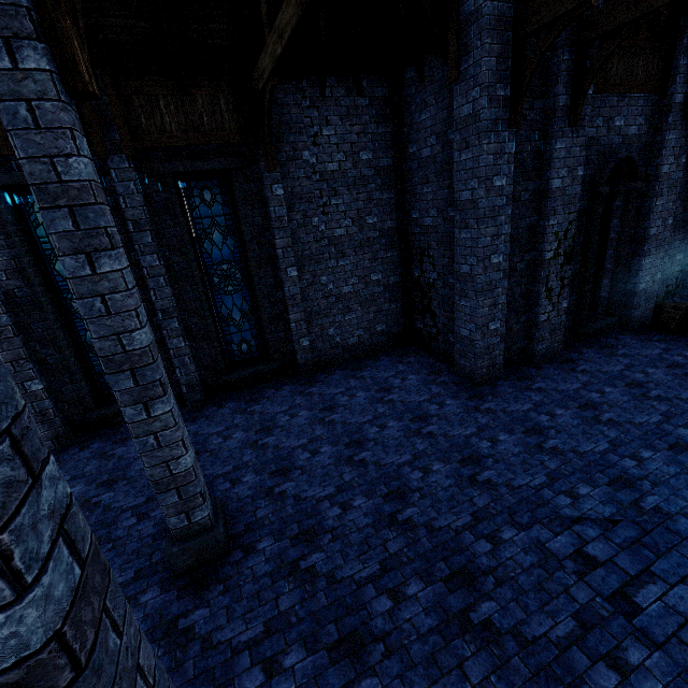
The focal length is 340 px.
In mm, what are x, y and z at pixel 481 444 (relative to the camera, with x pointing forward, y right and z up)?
(6289, 2506, -1838)

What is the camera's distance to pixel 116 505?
596 centimetres

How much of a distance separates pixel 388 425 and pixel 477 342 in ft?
9.10

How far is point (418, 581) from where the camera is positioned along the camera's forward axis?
13.7 feet

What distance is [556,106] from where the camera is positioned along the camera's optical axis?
22.3 ft

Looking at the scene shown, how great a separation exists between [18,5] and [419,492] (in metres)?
6.77

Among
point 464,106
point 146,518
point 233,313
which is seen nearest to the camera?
point 146,518

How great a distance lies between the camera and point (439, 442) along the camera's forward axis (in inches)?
255

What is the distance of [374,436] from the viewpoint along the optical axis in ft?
22.5

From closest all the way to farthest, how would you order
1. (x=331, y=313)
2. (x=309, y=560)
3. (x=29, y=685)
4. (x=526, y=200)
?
1. (x=29, y=685)
2. (x=309, y=560)
3. (x=526, y=200)
4. (x=331, y=313)

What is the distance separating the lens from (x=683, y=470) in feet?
17.1

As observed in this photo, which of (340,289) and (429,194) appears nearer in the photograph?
(429,194)

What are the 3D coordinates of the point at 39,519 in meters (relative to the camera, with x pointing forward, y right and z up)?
(1.10, -0.97, -0.56)

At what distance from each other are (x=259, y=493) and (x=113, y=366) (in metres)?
3.34

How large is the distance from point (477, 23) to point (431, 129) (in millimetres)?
2095

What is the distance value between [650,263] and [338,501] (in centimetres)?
1060

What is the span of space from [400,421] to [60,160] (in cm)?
646

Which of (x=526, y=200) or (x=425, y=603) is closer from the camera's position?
(x=425, y=603)

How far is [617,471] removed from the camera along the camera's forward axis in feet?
17.5

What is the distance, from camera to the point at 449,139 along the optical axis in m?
7.39

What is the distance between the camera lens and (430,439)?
21.6ft

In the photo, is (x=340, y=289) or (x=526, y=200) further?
(x=340, y=289)

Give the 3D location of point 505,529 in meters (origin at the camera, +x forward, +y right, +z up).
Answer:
(4.66, 2.19, -2.51)
